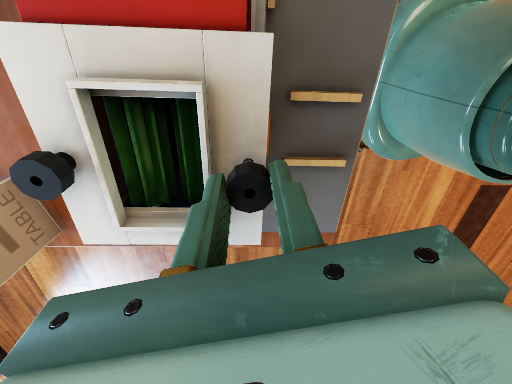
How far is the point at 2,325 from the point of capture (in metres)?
1.62

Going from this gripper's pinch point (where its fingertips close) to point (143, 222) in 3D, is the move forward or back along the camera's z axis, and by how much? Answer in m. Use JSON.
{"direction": "forward", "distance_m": 0.036}

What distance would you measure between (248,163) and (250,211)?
0.03m

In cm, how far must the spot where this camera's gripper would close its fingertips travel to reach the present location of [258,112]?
4.3

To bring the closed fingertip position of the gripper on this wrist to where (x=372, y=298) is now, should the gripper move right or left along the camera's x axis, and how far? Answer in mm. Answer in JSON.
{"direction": "right", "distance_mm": 28}

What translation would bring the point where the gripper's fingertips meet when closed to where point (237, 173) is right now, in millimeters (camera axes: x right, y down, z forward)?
(-6, -4, -16)

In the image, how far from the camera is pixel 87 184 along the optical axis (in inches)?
6.98

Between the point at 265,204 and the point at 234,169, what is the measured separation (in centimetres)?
2.7

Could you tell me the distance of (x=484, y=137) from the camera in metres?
0.45

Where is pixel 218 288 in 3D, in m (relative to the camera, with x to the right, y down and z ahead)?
(-0.009, 0.024, 0.061)

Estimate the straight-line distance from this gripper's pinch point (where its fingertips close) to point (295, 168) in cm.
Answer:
14.6

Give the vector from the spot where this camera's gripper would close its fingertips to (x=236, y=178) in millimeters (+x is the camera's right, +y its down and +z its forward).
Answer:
(-7, -1, -17)

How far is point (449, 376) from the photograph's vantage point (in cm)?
3.7

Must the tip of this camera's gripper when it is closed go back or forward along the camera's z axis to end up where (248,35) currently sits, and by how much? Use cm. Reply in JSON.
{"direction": "back", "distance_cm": 2.0}

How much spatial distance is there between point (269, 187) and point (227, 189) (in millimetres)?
24

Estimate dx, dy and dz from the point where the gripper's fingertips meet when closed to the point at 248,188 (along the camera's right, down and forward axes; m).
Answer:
(0.000, 0.005, -0.013)

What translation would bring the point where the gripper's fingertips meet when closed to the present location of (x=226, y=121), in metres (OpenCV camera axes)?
(-0.015, -0.038, 0.004)

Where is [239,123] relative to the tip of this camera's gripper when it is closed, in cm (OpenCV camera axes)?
(-0.7, -3.7, 0.5)

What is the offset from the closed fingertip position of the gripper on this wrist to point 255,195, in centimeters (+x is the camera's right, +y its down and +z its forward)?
(0.4, 0.8, -1.0)

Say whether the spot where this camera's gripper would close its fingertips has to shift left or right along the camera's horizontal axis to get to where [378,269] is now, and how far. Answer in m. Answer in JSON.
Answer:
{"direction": "right", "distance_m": 0.031}
